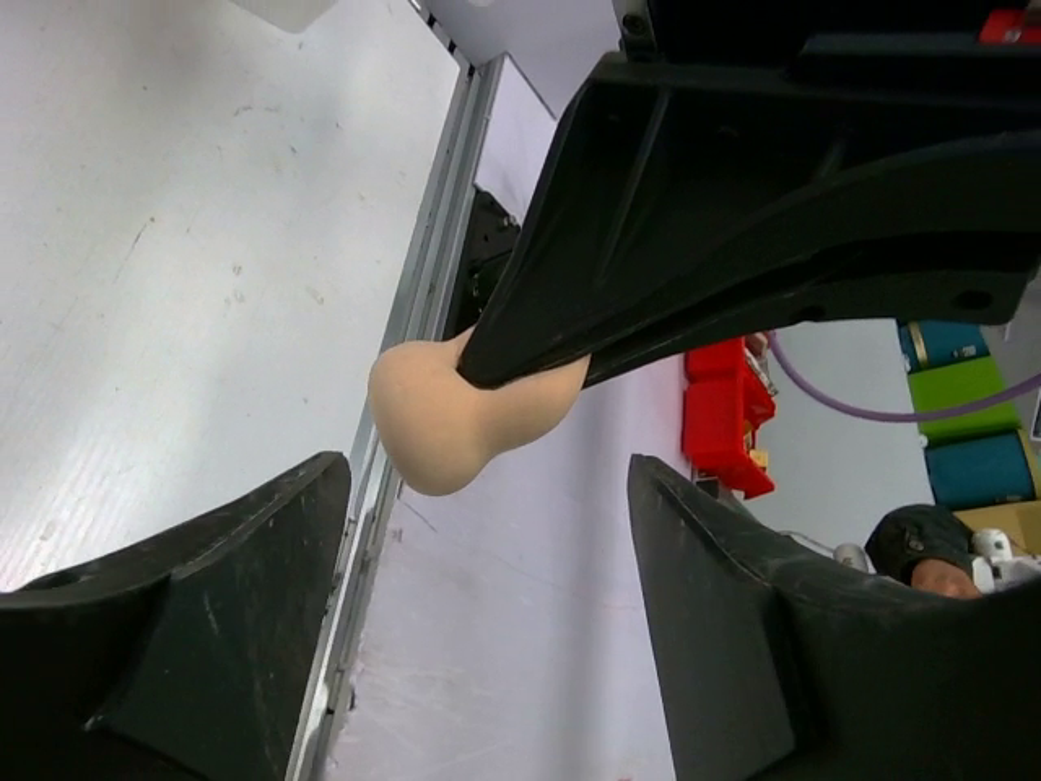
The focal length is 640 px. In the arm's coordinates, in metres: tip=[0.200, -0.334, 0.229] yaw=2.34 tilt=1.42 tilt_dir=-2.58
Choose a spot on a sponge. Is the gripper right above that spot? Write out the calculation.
Sponge: pixel (462, 415)
Going straight down, the gripper lands at: (484, 468)
Gap right in the image: about -0.010 m
Gap up in the image: about 0.010 m
Image right, in the arm's axes = (cos(yaw), sin(yaw)) = (cos(2.34), sin(2.34)) = (-0.696, 0.718)
Image up, in the arm's axes = (-sin(yaw), cos(yaw)) = (-0.718, -0.696)
Move = gap right * image right + gap up * image up = -0.010 * (-0.696, 0.718) + 0.010 * (-0.718, -0.696) = (0.000, -0.014) m
New position = tip + move = (0.200, -0.334) + (0.000, -0.014) = (0.200, -0.348) m
Distance to move = sqrt(0.000^2 + (-0.014)^2) = 0.014 m
Lined up (within 0.02 m)? 0.014 < 0.02, so yes
